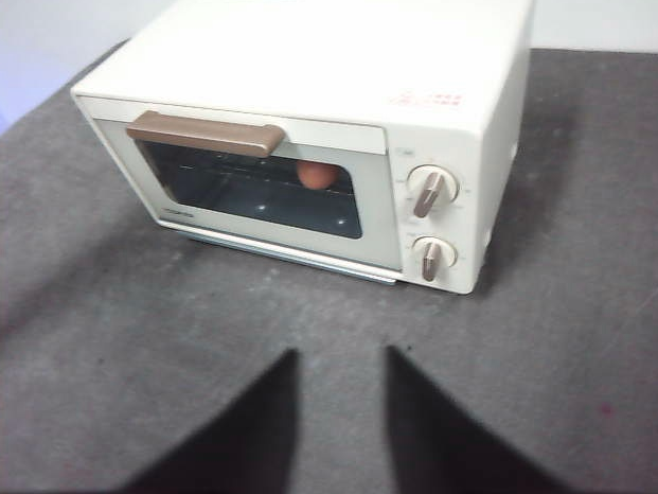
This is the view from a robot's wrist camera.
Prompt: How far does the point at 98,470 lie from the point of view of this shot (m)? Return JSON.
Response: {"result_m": 0.406}

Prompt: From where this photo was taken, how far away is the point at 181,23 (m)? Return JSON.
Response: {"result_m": 0.467}

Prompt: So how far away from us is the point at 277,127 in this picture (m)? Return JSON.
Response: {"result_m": 0.353}

